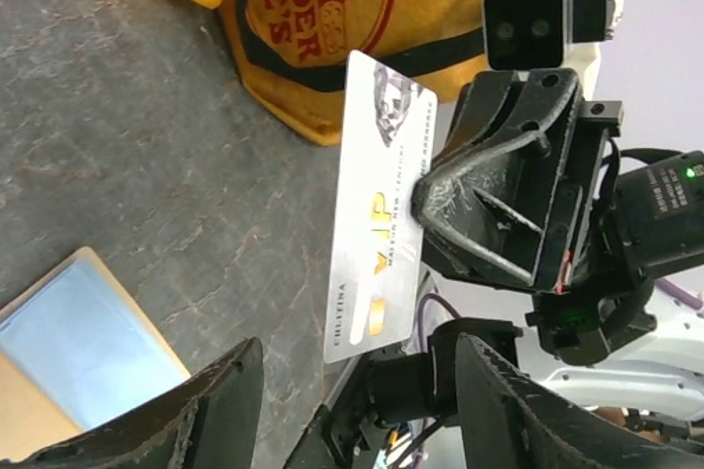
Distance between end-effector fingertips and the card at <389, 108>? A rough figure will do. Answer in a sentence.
The distance from the fingertips to the card at <389, 108> is 7 cm.
